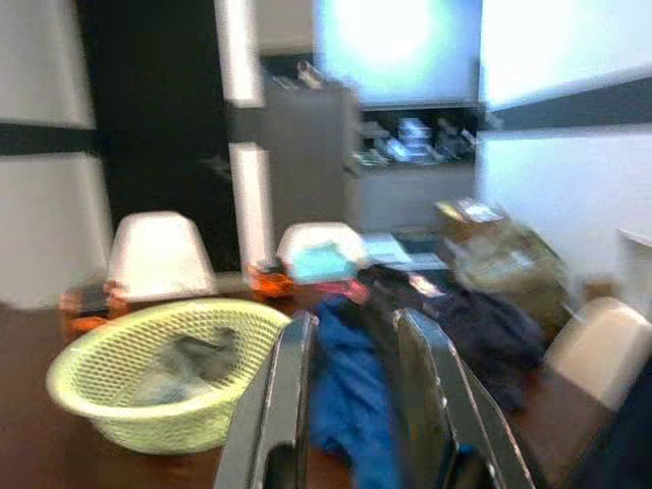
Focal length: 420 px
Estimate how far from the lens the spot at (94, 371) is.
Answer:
Estimated at 56 cm.
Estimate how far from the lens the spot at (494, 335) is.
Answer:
Estimated at 58 cm.
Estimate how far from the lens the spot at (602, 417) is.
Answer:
Estimated at 51 cm.
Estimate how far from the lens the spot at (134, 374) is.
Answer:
Estimated at 61 cm.
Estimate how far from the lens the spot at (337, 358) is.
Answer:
Estimated at 54 cm.
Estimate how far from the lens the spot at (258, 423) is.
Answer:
Estimated at 7 cm.
